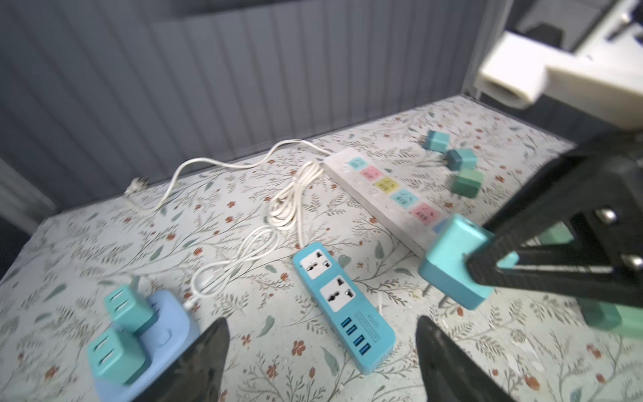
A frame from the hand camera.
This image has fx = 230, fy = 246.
- the teal power strip @ x=367, y=334 in-plane TCP correction (inches): right 2.0 / down 5.8
- closer to fingertips, the light-blue cube socket @ x=463, y=236 vs the small teal plastic cube plug @ x=128, y=307: light-blue cube socket
